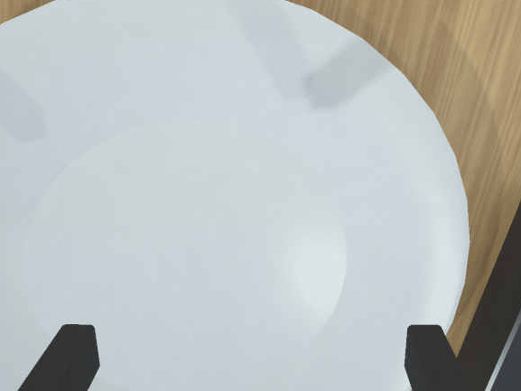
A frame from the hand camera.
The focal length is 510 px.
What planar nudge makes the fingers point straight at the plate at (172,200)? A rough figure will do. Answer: 4 cm left, 2 cm up
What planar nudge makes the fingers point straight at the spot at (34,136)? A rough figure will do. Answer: 9 cm left, 5 cm up
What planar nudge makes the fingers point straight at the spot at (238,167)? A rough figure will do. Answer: 1 cm left, 3 cm up
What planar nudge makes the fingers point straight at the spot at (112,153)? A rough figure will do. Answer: 6 cm left, 4 cm up
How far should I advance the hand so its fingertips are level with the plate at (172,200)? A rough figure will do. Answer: 8 cm
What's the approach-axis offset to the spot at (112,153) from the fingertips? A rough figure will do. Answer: 7 cm
